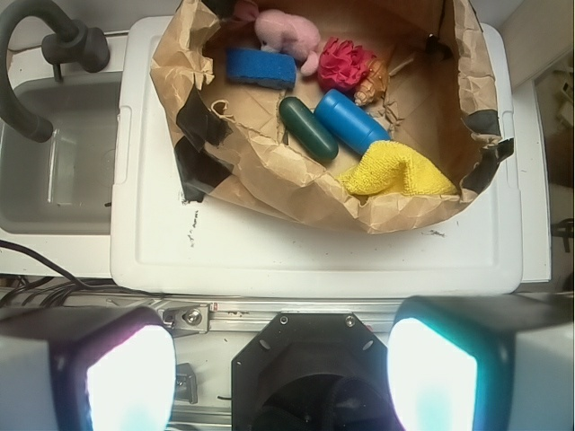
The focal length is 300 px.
If you kept only the pixel columns with index above width / 2, would the part of the sink at x=54, y=171 still be visible?
(A) no
(B) yes
(A)
To turn away from the sink at x=54, y=171, should the wrist camera pan right or left?
(A) right
(B) left
(A)
